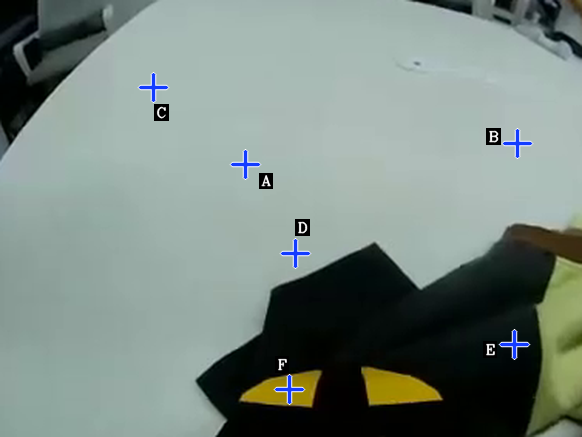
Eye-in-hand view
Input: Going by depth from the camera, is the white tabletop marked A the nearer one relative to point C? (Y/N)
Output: Y
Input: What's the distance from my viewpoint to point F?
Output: Roughly 8.9 centimeters from the viewpoint.
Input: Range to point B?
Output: Somewhere near 26.7 centimeters.
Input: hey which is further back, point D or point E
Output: Point D is more distant.
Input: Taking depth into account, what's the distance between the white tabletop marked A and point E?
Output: It comes to 19.2 centimeters.
